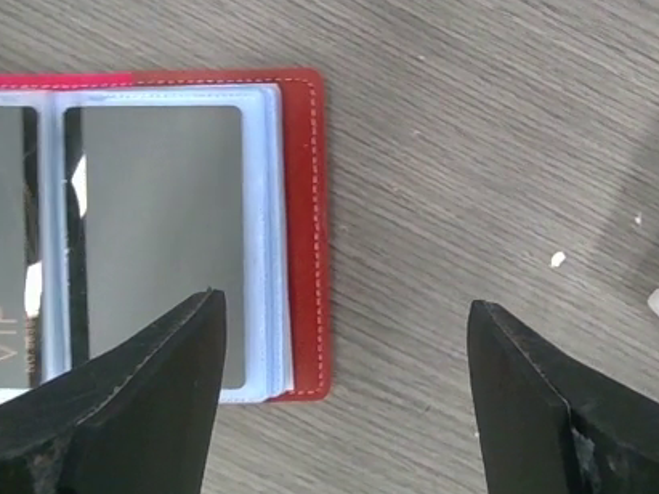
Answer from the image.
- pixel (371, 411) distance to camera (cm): 23
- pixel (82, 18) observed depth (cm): 22
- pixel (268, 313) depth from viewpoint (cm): 21
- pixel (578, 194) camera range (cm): 22
